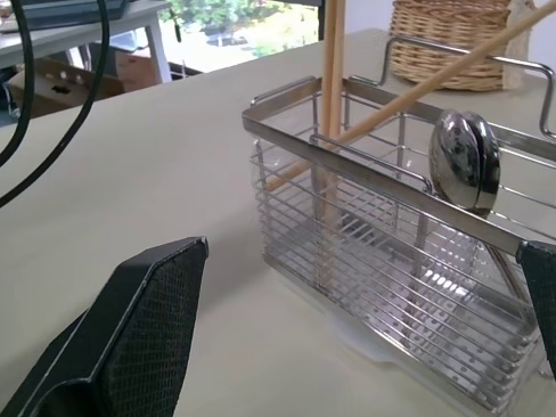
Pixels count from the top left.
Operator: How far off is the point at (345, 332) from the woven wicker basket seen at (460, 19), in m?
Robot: 0.494 meters.
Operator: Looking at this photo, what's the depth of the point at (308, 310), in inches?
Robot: 12.6 inches.
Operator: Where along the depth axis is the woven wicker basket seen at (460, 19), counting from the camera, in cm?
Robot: 60.1 centimeters.
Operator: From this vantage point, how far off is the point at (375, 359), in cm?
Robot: 28.1 centimeters.
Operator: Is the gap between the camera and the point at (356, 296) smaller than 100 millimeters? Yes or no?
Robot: No.
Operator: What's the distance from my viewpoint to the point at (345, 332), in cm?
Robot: 30.1 centimeters.
